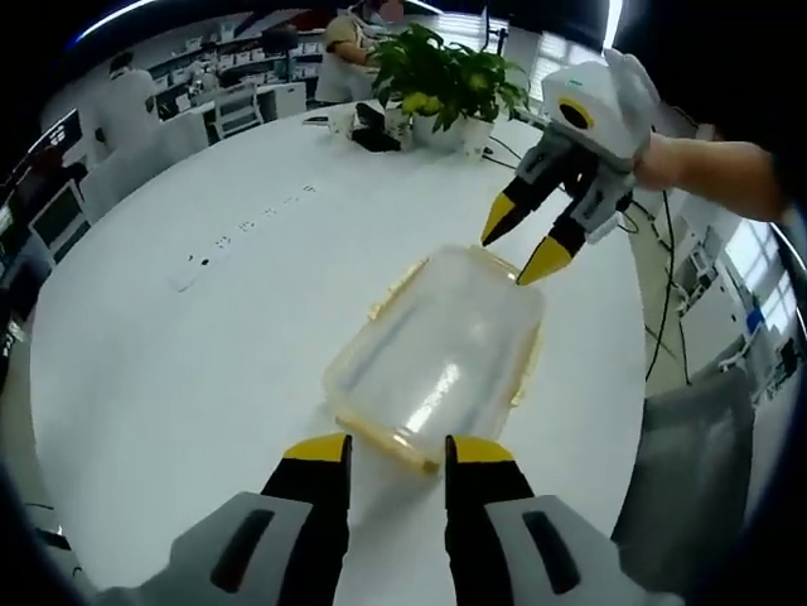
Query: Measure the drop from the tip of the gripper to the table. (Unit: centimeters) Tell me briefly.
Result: The tips are 9 centimetres up.
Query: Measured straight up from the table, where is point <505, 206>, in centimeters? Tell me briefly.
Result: It's 12 centimetres up.
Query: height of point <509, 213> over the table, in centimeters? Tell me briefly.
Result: Its height is 11 centimetres.
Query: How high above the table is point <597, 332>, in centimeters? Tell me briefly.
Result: It's 0 centimetres up.
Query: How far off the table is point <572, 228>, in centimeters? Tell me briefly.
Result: Its height is 14 centimetres.
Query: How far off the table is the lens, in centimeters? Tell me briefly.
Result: The camera is at 22 centimetres.
